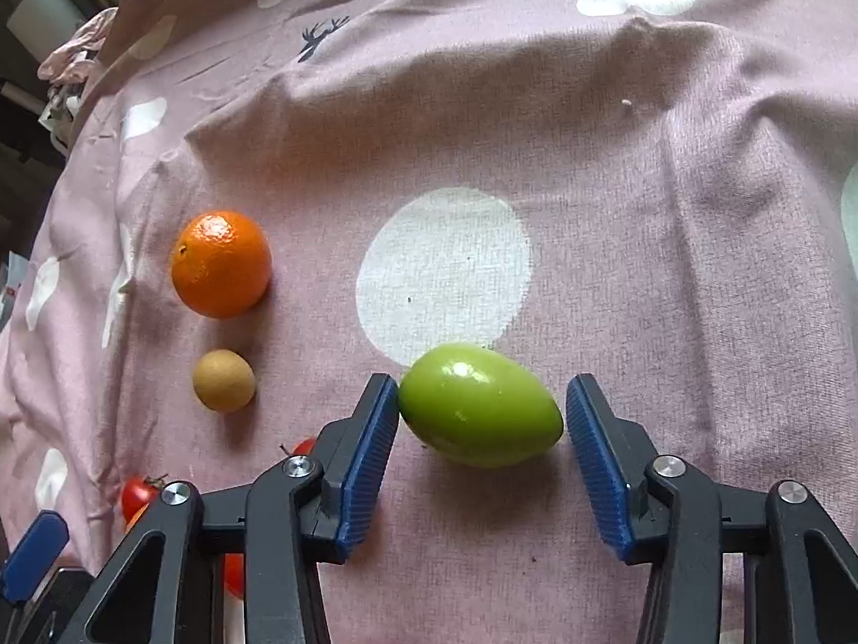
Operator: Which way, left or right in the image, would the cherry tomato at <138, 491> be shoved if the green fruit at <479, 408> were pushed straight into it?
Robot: Left
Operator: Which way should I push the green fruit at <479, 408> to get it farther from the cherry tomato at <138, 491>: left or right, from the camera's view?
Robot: Right
